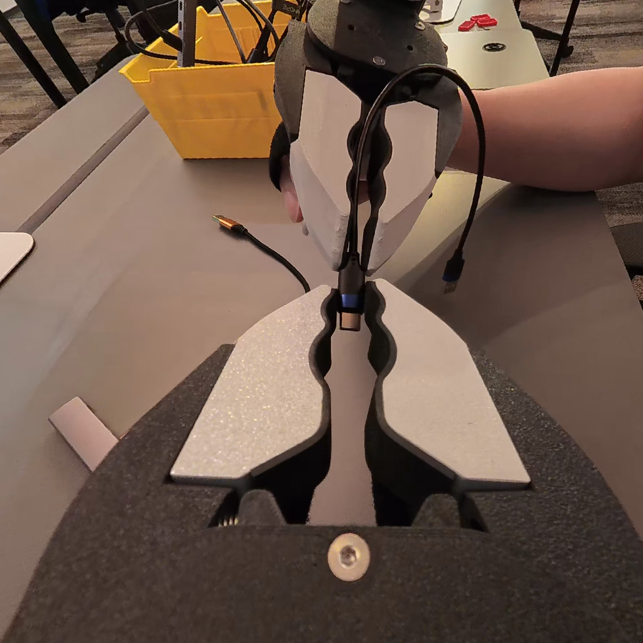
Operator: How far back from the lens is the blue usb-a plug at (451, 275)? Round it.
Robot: 26 cm, roughly.
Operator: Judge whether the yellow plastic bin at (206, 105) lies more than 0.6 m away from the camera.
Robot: no
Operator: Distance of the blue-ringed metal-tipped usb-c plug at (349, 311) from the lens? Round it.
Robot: It's roughly 13 cm from the lens.
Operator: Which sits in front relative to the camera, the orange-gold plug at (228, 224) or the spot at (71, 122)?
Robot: Should be the orange-gold plug at (228, 224).
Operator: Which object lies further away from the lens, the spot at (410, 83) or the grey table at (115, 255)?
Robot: Looks like the grey table at (115, 255).
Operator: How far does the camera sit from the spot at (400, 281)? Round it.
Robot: About 29 cm.
